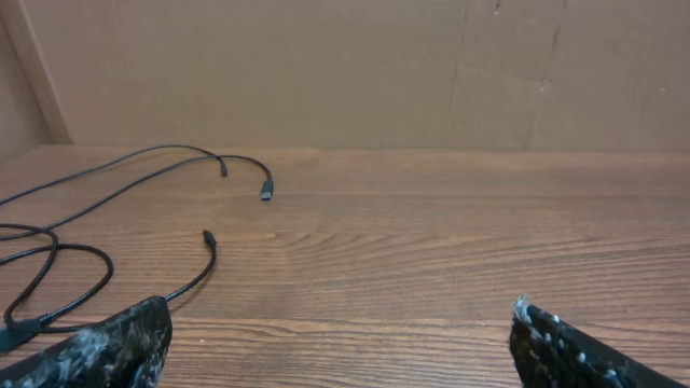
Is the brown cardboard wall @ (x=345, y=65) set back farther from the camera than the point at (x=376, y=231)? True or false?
True

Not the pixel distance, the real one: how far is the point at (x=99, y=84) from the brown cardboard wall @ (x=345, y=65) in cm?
40.6

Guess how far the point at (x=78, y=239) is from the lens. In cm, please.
39.1

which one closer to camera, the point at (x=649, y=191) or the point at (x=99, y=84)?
point at (x=649, y=191)

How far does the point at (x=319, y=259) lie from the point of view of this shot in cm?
36.6

